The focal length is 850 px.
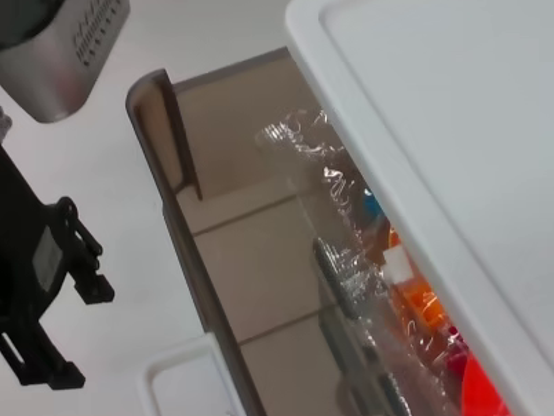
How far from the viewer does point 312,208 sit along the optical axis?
36.5 cm

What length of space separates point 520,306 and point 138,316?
0.37m

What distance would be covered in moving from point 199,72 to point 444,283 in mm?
493

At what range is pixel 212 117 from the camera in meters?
0.37

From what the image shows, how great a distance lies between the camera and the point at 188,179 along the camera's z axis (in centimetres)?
39.9

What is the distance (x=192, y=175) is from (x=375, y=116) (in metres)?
0.11

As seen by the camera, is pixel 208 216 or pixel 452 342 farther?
pixel 208 216

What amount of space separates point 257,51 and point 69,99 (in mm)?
407

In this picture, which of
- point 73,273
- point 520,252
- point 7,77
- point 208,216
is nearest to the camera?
point 520,252

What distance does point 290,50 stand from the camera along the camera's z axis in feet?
1.17

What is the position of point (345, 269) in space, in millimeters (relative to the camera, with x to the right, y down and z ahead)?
(28, 25, 350)

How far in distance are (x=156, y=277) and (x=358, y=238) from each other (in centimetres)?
28.9

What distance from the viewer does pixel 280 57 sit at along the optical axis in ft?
1.19

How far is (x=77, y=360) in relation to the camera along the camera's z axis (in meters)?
0.58

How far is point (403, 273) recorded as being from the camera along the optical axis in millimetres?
344

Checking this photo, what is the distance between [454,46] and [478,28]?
0.01 meters

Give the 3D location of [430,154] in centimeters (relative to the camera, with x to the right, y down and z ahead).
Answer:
(5.5, -1.9, 30.8)

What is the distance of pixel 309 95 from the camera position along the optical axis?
0.37 meters

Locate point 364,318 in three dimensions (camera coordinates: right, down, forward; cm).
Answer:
(3.4, 4.4, 33.8)

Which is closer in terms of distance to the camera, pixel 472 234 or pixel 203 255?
pixel 472 234

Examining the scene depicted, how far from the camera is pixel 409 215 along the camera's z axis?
292 mm

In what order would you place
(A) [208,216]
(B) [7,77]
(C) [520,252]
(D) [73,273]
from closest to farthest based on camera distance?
(C) [520,252] → (B) [7,77] → (A) [208,216] → (D) [73,273]

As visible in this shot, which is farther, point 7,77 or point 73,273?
point 73,273
